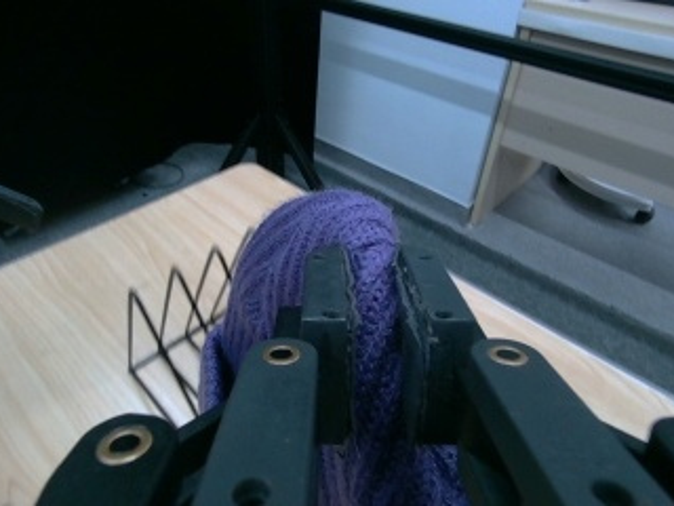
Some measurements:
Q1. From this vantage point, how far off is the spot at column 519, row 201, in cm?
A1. 175.4 centimeters, roughly.

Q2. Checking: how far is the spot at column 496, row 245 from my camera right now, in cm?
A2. 155.1 centimeters, roughly.

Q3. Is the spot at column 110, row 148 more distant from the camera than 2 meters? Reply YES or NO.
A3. NO

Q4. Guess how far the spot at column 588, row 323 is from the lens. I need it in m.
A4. Maybe 1.301 meters.

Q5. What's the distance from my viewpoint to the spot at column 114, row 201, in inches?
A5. Roughly 66.9 inches.

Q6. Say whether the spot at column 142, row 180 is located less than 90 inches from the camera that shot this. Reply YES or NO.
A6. YES

